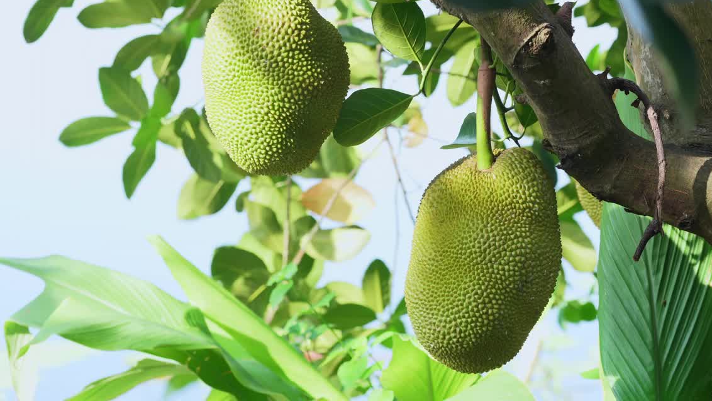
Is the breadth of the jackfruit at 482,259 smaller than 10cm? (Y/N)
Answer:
N
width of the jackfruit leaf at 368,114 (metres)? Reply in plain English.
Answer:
The real-world width of the jackfruit leaf at 368,114 is close to 0.072m.
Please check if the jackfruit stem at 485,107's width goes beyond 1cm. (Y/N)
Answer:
Y
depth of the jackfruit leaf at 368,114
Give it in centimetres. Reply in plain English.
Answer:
In camera coordinates, the jackfruit leaf at 368,114 has a depth of 173.3cm.
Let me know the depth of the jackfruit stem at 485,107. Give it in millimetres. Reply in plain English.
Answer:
The distance between the lens and the jackfruit stem at 485,107 is 1654mm.
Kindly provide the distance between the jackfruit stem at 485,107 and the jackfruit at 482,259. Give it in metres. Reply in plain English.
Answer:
A string stretched from the jackfruit stem at 485,107 to the jackfruit at 482,259 would measure 0.230m.
